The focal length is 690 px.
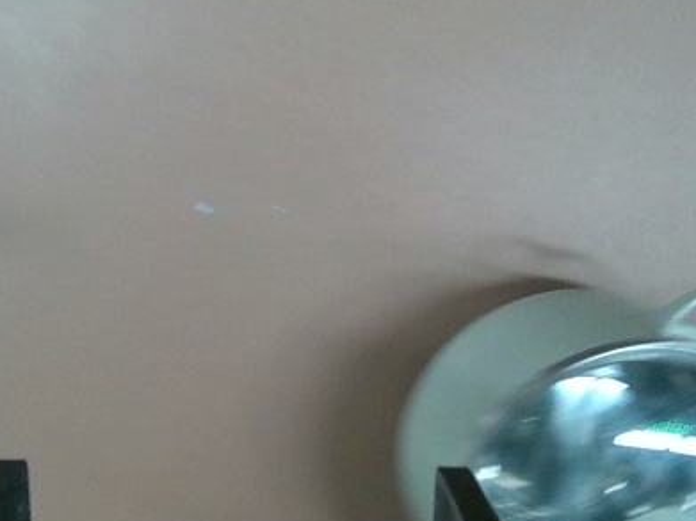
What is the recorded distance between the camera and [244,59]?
19.21 inches

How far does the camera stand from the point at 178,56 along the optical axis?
0.481 m

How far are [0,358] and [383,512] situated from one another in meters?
0.323

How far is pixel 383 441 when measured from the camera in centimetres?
55.2

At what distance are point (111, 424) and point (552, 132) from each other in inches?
15.85

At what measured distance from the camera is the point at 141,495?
20.94 inches

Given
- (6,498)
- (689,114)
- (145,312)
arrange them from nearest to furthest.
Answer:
(6,498), (145,312), (689,114)

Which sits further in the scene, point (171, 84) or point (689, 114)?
point (689, 114)

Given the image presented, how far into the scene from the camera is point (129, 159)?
1.601 ft

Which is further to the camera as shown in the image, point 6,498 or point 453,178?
point 453,178

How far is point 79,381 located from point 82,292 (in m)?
0.070

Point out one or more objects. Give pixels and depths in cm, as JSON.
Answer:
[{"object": "pot", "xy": [636, 459], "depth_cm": 46.4}]

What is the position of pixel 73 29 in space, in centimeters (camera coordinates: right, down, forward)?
(-19.5, -16.5, 46.8)

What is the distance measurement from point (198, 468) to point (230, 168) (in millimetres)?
236

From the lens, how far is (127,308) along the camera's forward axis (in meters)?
0.506

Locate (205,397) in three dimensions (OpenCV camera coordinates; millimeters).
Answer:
(-111, 106, 528)

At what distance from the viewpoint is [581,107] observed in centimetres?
53.2

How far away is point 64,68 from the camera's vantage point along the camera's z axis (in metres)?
0.472
